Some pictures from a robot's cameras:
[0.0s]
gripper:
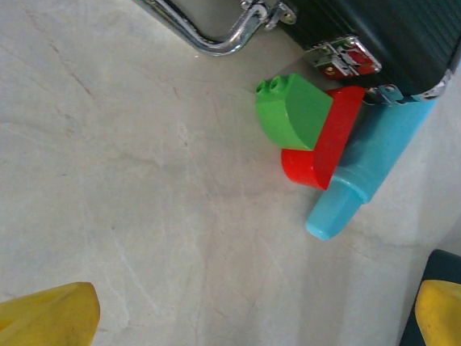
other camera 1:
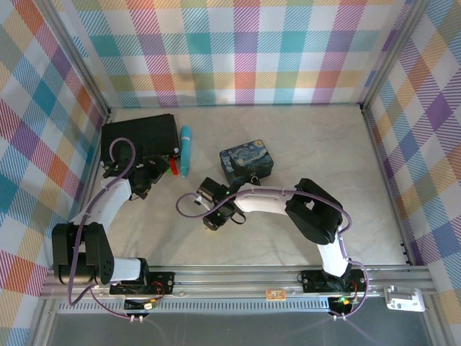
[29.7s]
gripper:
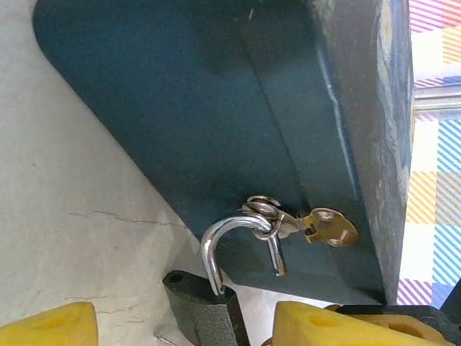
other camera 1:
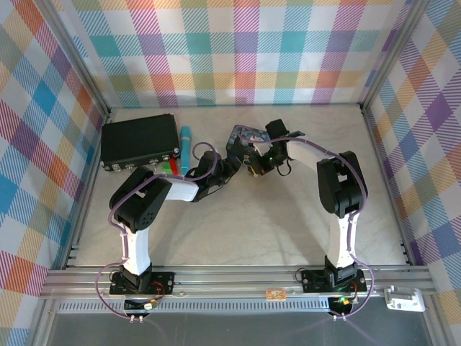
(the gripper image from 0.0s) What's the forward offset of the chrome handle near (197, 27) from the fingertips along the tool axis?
The chrome handle near (197, 27): 11.2 centimeters.
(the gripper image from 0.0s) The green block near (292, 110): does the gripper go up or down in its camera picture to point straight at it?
That's a move up.
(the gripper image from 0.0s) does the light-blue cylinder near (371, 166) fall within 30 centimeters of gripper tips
yes
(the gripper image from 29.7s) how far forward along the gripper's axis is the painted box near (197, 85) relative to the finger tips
The painted box near (197, 85) is 2.5 centimeters ahead.
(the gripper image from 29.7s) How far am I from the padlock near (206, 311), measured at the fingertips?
About 5.0 centimeters.
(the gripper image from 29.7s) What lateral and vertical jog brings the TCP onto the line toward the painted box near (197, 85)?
Roughly 0.3 centimeters to the right and 5.1 centimeters up.
